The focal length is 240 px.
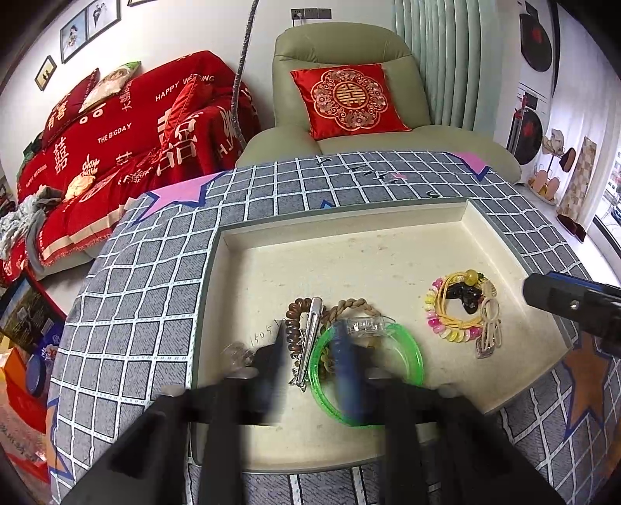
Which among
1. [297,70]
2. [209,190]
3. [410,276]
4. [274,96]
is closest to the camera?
[410,276]

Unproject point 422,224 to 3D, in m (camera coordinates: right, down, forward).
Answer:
(0.127, -0.048, 0.255)

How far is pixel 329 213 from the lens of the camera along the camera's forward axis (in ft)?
0.768

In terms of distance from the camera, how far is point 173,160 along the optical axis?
66.3cm

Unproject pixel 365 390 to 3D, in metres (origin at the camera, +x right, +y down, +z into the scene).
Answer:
(0.017, 0.042, 0.071)

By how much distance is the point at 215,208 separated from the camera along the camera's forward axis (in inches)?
12.27

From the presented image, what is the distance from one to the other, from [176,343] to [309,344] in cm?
12.4

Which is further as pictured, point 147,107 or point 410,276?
point 147,107

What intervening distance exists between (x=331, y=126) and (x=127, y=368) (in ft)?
3.048

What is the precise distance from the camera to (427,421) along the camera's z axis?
0.199 ft

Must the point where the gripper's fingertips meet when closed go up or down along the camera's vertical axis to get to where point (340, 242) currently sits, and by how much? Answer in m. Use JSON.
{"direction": "up", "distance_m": 0.058}

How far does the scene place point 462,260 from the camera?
8.49 inches

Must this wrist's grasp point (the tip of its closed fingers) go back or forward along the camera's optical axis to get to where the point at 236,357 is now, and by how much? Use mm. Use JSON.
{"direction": "forward", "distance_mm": 35}

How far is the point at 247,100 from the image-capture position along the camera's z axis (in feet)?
3.555

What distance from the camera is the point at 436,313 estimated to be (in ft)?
0.554

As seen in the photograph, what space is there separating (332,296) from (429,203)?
15.3 cm

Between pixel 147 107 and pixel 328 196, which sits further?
pixel 147 107

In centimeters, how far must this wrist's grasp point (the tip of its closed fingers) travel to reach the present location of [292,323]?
3.4

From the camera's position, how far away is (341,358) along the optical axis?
0.288 ft

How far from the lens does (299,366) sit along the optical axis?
14.4 centimetres

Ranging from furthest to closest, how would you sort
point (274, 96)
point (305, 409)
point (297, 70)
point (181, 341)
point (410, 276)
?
1. point (274, 96)
2. point (297, 70)
3. point (410, 276)
4. point (181, 341)
5. point (305, 409)

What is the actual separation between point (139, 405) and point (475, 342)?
281 millimetres

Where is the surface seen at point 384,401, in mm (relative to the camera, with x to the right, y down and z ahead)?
(22, 42, 64)

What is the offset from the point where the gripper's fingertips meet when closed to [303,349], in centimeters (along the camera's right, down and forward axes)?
(-0.6, 1.8, 1.5)

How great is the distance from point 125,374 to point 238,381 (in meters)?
0.182

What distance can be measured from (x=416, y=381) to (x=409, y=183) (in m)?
0.289

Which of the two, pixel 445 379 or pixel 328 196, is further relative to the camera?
pixel 328 196
